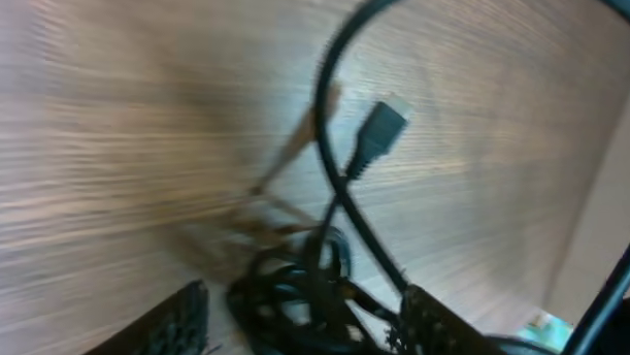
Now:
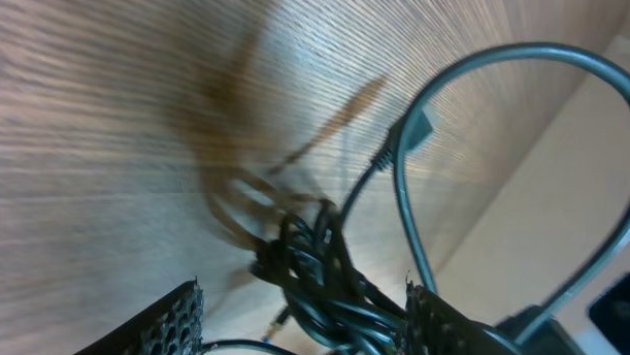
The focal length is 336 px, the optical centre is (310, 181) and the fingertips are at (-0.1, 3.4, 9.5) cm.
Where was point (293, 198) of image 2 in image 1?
[277, 231]
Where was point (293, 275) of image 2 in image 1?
[266, 312]
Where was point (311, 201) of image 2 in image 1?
[302, 230]
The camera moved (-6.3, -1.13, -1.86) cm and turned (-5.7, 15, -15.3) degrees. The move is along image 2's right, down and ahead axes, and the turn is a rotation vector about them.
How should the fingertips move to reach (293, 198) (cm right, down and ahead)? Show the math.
Same point in image 1: (277, 231)
Lens distortion: small
Without the rotation = (277, 231) rotated by (5.7, -15, 15.3) degrees = (177, 176)
Shift in x = 177 - 293 = -116 px
Pixels from centre = 177 - 310 = -133 px
Depth = (focal length * move right - pixels from centre * move ahead) / shift = (336 * (-6.3) - (-133) * (-1.86)) / (-116) = (-2116.8 - 247.38) / (-116) = -2364.18 / (-116) = 20.4 cm
Right of the camera = (x - centre x) * depth / focal length = (293 - 310) * 20.4 / 336 = -1.0 cm
Down from the camera = (y - centre y) * depth / focal length = (198 - 181) * 20.4 / 336 = 1.0 cm
From the fingertips = (right, down, depth) - fingertips = (-1.0, 1.0, 20.4) - (-0.1, 3.4, 9.5) = (-0.9, -2.4, 10.9) cm
Would the fingertips close on that exact spot? no
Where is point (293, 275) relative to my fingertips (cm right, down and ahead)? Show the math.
Same point in image 1: (266, 312)
Lens distortion: small
Without the rotation = (266, 312) rotated by (5.7, -15, 15.3) degrees = (144, 255)
Shift in x = 144 - 293 = -149 px
Pixels from centre = 144 - 310 = -166 px
Depth = (focal length * move right - pixels from centre * move ahead) / shift = (336 * (-6.3) - (-166) * (-1.86)) / (-149) = (-2116.8 - 308.76) / (-149) = -2425.56 / (-149) = 16.3 cm
Right of the camera = (x - centre x) * depth / focal length = (293 - 310) * 16.3 / 336 = -0.8 cm
Down from the camera = (y - centre y) * depth / focal length = (275 - 181) * 16.3 / 336 = 4.6 cm
From the fingertips = (right, down, depth) - fingertips = (-0.8, 4.6, 16.3) - (-0.1, 3.4, 9.5) = (-0.7, 1.2, 6.8) cm
Would the fingertips close on that exact spot? no
